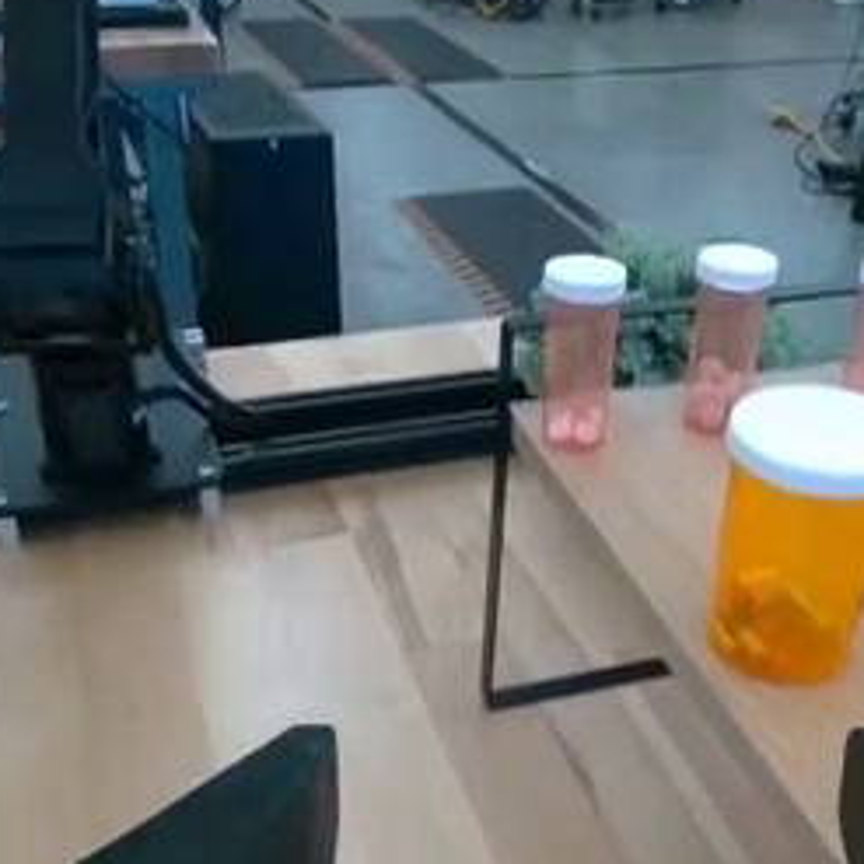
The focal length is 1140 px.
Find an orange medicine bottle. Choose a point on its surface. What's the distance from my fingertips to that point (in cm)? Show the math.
Where the fingertips would meet: at (592, 789), depth ≈ 10.9 cm
Orange medicine bottle: at (820, 442), depth ≈ 27.2 cm
Forward = object depth - fingertip depth = 27.2 - 10.9 = 16.3 cm
Right of the fingertips ≈ 7.1 cm
Down from the fingertips ≈ -5.6 cm
Total distance = sqrt(forward^2 + right^2 + down^2) = sqrt(16.3^2 + 7.1^2 + (-5.6)^2) = 18.6 cm
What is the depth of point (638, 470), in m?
0.388
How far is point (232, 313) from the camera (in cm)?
245.3
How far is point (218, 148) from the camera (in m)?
2.283
